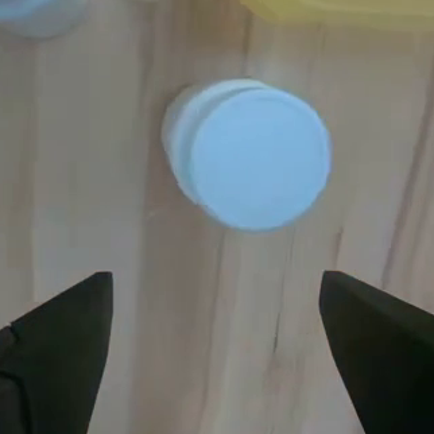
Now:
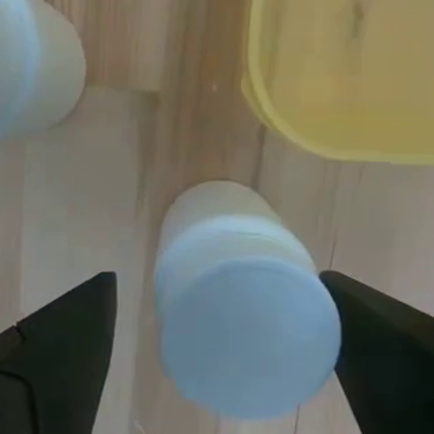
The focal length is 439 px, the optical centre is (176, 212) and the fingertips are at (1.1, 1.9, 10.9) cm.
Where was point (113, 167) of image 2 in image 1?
[117, 73]
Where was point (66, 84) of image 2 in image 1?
out of view
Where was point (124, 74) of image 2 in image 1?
out of view
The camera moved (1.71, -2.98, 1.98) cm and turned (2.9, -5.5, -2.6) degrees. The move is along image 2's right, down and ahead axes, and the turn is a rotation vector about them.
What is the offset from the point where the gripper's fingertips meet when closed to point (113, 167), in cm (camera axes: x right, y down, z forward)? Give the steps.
Match in image 1: (117, 73)
Lens distortion: small
Without the rotation = (117, 73) rotated by (-2.9, 5.5, 2.6) degrees = (166, 97)
Shift in y = 97 - 167 = -70 px
Pixels from centre = 97 - 212 = -115 px
Depth = (focal length · move down - pixels from centre · move ahead) / shift = (439 · (-2.98) - (-115) · 1.98) / (-70) = (-1308.22 - (-227.7)) / (-70) = -1080.52 / (-70) = 15.4 cm
Right of the camera = (x - centre x) · depth / focal length = (113 - 176) · 15.4 / 439 = -2.2 cm
Down from the camera = (y - centre y) · depth / focal length = (167 - 212) · 15.4 / 439 = -1.6 cm
Offset = (right, down, depth) - fingertips = (-2.2, -1.6, 15.4) - (1.1, 1.9, 10.9) = (-3.3, -3.5, 4.5) cm
If I closed now, would that point be between the fingertips? no
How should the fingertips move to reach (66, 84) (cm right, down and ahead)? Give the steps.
Match in image 1: out of view, so can't triangulate
Depth ≈ 12.0 cm
Right of the camera = (x - centre x) · depth / focal length = (66 - 176) · 12.0 / 439 = -3.0 cm
Down from the camera = (y - centre y) · depth / focal length = (84 - 212) · 12.0 / 439 = -3.5 cm
Offset = (right, down, depth) - fingertips = (-3.0, -3.5, 12.0) - (1.1, 1.9, 10.9) = (-4.1, -5.4, 1.1) cm
If I closed now, would that point be between the fingertips? no
